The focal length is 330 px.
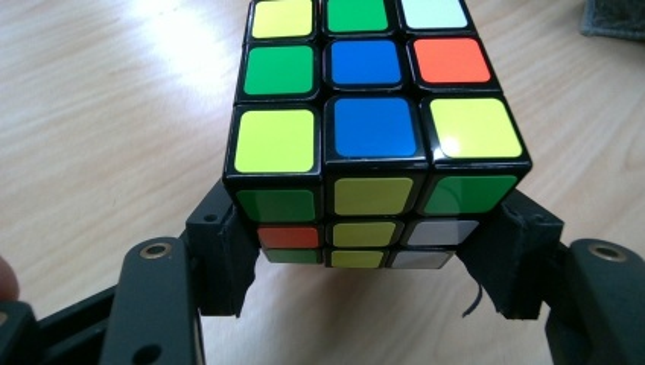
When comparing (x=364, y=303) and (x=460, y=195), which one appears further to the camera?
(x=364, y=303)

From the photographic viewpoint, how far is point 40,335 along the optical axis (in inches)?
2.14

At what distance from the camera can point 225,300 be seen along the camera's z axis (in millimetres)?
72

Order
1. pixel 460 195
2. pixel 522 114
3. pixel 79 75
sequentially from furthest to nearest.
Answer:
pixel 79 75 > pixel 522 114 > pixel 460 195

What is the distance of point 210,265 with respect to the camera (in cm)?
6.9

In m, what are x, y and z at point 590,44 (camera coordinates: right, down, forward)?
(0.164, -0.084, 0.200)

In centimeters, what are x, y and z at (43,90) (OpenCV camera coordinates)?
(-16.6, -5.5, 19.5)

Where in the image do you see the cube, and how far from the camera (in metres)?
(365, 137), 0.062 metres

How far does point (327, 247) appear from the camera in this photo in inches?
3.34

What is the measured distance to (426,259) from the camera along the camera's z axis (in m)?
0.092

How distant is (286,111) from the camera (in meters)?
0.066

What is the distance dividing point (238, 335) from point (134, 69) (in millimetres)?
173

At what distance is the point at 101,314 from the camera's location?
63mm

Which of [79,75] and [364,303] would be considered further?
[79,75]

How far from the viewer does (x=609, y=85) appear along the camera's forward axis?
0.591ft

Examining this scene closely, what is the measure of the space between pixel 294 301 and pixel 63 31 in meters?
0.250

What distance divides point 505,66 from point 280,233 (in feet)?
0.597

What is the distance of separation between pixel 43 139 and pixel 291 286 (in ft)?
0.517
